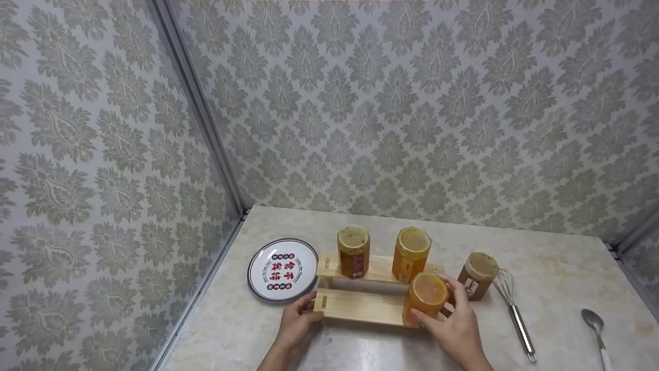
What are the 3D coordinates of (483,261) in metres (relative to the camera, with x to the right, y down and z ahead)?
(0.348, 0.177, 0.635)

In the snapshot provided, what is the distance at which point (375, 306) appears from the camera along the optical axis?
62.9cm

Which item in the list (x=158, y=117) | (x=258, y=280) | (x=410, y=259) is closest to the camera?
(x=410, y=259)

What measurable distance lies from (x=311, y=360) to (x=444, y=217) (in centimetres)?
55.6

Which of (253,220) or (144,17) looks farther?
(253,220)

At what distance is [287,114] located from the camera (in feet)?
2.349

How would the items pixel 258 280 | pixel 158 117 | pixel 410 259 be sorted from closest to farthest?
pixel 410 259
pixel 158 117
pixel 258 280

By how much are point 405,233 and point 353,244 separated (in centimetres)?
11.0

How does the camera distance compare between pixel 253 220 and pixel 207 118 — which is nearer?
pixel 207 118

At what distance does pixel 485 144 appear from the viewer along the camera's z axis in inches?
26.41

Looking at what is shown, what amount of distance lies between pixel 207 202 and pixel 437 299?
0.674 metres

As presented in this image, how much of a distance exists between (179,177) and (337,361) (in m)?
0.583

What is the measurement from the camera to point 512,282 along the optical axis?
689 millimetres

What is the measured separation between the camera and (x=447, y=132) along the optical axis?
668 millimetres

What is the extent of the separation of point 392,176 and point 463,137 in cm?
21.3

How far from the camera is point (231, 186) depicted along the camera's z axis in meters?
0.909

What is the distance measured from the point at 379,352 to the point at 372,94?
23.12 inches

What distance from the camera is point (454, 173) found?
29.30 inches

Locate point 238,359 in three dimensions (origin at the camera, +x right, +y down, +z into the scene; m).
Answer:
(-0.214, 0.388, 0.605)

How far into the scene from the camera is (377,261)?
0.656 m

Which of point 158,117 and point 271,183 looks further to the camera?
point 271,183

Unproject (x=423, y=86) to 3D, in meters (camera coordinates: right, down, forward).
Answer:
(0.198, -0.220, 0.604)

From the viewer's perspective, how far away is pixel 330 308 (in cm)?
63.2
